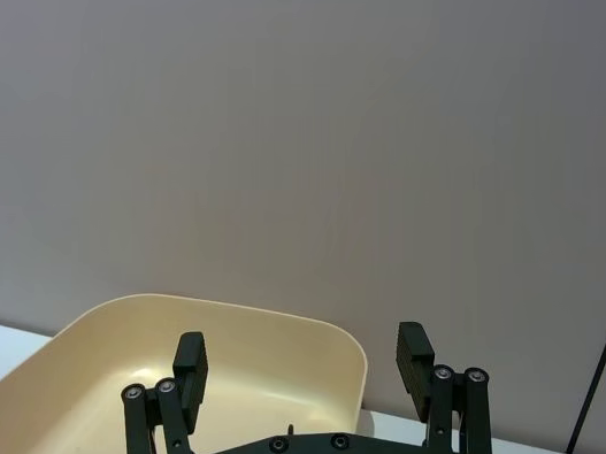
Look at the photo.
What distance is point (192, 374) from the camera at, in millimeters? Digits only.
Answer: 155
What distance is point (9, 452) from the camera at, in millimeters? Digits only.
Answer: 314
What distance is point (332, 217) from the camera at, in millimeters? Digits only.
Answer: 337
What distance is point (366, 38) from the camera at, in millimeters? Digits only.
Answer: 283
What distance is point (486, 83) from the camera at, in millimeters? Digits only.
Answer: 276
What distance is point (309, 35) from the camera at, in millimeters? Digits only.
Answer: 290
